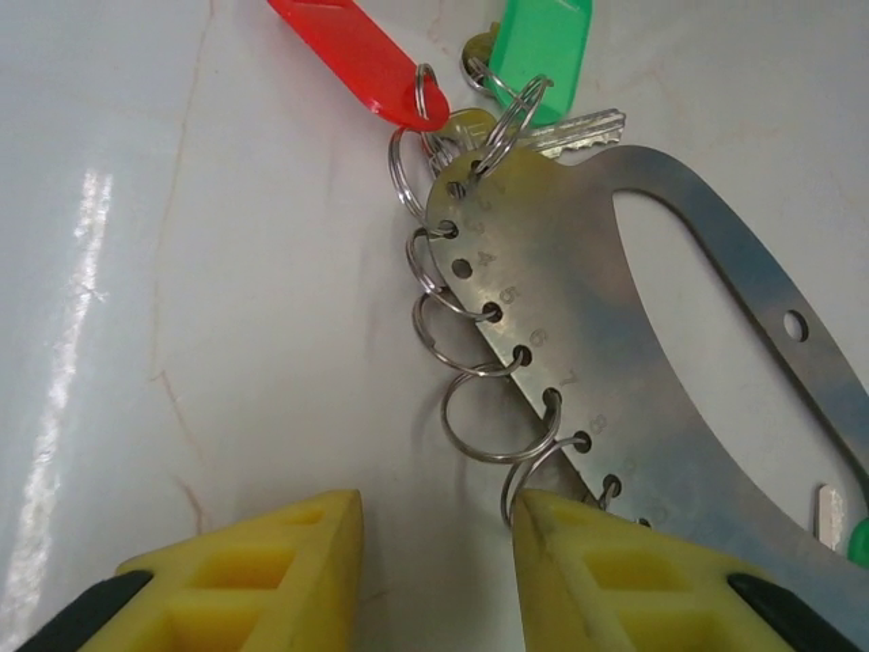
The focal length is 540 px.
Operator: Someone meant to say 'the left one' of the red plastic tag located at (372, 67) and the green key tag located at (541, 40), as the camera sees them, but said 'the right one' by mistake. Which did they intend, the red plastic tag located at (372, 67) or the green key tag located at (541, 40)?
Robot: the red plastic tag
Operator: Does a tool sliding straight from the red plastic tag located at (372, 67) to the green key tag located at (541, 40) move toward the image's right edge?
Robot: yes
